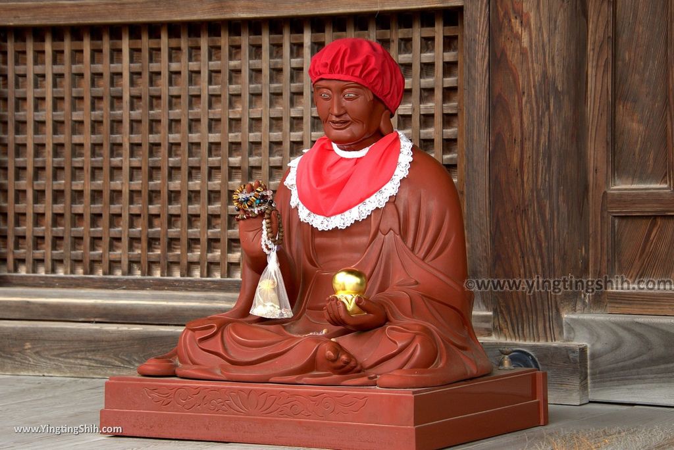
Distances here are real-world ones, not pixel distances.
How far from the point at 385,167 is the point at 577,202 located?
1589 mm

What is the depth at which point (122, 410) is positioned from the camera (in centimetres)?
693

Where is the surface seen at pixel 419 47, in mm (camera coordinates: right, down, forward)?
(397, -852, 9193)

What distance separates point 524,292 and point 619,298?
1.40ft

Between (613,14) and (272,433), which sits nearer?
(272,433)

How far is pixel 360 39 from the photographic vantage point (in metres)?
7.38

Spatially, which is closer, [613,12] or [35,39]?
[613,12]

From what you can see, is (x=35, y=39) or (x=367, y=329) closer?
(x=367, y=329)

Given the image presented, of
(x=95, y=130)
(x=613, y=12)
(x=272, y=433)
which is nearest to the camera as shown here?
(x=272, y=433)

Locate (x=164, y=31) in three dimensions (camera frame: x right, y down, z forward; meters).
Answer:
(-0.90, -1.01, 9.97)

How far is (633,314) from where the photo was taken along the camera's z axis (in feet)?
28.0

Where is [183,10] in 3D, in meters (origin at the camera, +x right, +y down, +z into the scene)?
(-0.78, -1.09, 9.74)

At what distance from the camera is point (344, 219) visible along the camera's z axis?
7.30m

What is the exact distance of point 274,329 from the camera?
23.3 feet

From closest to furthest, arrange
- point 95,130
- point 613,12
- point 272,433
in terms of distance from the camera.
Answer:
point 272,433 < point 613,12 < point 95,130

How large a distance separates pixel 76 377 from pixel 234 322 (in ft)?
9.64

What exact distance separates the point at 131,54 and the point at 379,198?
10.9 feet

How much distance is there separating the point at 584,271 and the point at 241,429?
254 centimetres

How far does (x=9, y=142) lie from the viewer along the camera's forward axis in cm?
1051

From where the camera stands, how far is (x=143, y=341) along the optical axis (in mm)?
9685

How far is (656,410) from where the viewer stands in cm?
814

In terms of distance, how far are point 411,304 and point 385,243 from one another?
42 centimetres

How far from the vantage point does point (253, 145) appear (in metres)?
9.84
